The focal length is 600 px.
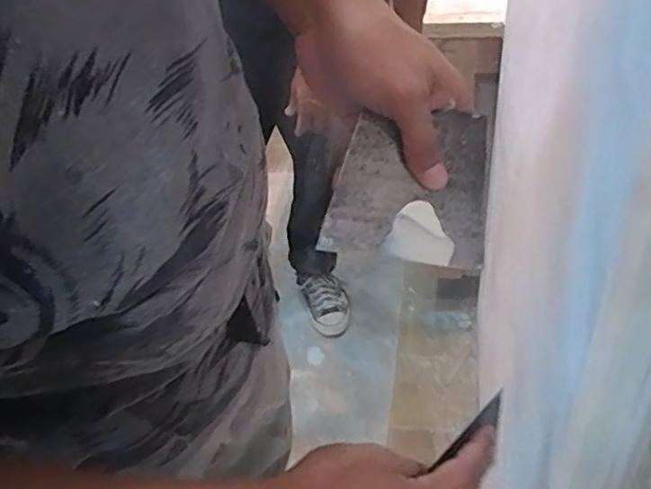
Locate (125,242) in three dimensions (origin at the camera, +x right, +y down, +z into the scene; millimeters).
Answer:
(-97, -1, 292)

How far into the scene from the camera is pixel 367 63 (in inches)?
13.61

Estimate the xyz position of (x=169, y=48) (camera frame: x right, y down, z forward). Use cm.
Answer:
(-7.1, -8.9, 27.2)

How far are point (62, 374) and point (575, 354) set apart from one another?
0.330m

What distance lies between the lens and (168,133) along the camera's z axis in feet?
0.935

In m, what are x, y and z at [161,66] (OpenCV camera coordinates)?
(-0.075, -0.081, 0.274)

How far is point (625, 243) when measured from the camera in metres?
0.323

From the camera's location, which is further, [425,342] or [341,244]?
[425,342]

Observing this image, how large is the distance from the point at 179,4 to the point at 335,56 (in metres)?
0.117

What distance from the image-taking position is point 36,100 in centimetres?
24.0

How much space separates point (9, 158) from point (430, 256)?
253mm

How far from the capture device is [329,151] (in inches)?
50.36

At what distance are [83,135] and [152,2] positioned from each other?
0.066 metres

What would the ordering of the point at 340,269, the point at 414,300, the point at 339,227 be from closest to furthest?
the point at 339,227 < the point at 414,300 < the point at 340,269

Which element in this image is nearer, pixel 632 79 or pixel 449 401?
pixel 632 79

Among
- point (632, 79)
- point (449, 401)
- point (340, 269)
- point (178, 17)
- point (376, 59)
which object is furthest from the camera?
point (340, 269)

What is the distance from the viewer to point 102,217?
11.25 inches

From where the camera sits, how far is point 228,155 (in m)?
0.346

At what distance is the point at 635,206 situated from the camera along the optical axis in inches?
12.14

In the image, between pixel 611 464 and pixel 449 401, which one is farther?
pixel 449 401

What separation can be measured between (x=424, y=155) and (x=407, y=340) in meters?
1.194

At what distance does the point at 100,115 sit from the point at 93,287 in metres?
0.082

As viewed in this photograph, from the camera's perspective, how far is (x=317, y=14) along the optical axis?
1.182 feet
